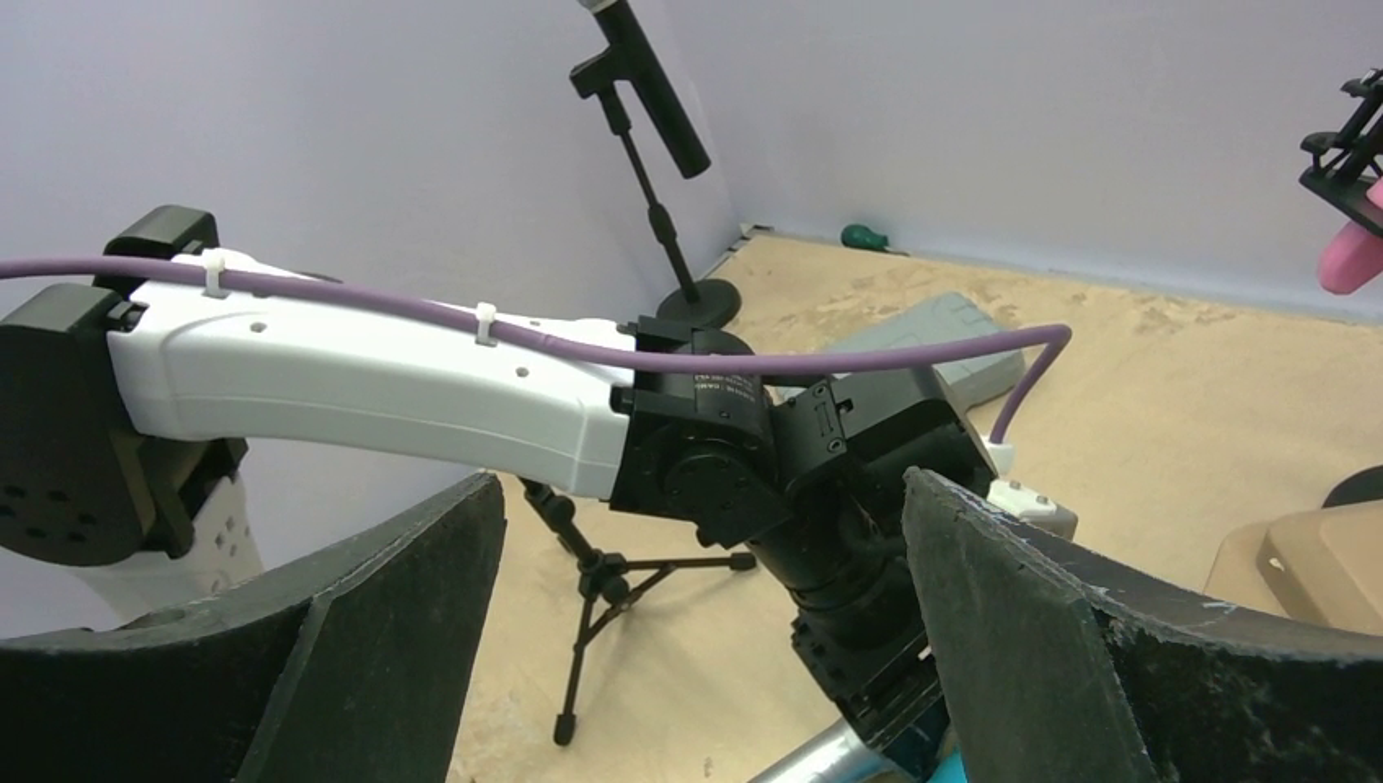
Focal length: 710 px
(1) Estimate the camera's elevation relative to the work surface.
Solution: 46.0 cm
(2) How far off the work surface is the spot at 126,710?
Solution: 42.4 cm
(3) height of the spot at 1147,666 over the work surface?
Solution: 38.3 cm
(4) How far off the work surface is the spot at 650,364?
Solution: 30.7 cm
